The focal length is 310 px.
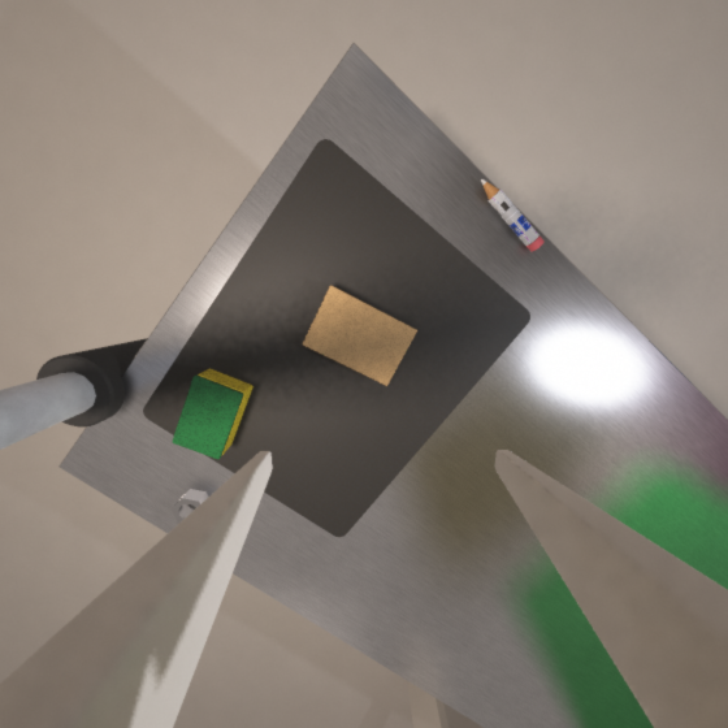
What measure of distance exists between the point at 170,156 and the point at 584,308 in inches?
42.86

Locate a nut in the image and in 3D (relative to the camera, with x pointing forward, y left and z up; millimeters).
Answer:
(189, 498), at (401, 227, -175)

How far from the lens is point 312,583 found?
0.457 m

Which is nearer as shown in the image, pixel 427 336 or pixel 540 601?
pixel 427 336

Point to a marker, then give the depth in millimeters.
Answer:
(512, 216), 341 millimeters

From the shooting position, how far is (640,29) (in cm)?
83.9

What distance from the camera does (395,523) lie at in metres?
0.439

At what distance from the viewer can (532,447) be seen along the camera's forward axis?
41.9 cm

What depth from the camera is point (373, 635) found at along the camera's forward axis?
48.1 centimetres

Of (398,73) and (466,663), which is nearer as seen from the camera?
(466,663)

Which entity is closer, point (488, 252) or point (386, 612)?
point (488, 252)

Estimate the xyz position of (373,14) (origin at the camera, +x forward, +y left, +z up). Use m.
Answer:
(0.816, -0.026, 0.924)

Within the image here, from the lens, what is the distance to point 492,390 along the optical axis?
0.400 m

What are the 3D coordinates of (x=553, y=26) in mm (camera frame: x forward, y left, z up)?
(832, -510, 910)

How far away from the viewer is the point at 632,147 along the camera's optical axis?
0.901 metres

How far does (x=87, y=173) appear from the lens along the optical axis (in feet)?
2.881

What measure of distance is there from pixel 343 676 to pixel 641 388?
64.43 inches

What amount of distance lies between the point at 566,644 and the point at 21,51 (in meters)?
1.798

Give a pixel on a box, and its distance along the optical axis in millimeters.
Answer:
[359, 336], 359 millimeters

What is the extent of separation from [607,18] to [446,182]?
3.416ft

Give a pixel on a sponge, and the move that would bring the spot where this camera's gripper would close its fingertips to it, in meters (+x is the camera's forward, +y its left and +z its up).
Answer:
(212, 414), offset (0.238, 0.183, -0.021)
